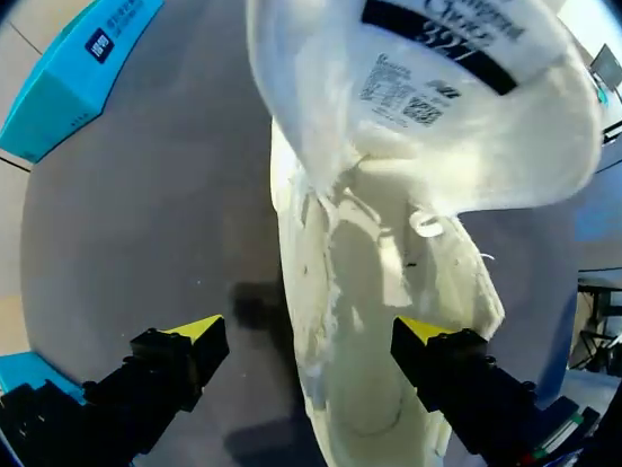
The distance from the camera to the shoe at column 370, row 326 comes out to 15 cm.
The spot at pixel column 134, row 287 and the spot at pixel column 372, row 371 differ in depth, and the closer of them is the spot at pixel column 372, row 371.
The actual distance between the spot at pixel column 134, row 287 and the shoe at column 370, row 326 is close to 21 cm.
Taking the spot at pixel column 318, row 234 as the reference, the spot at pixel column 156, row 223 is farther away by 3 cm.
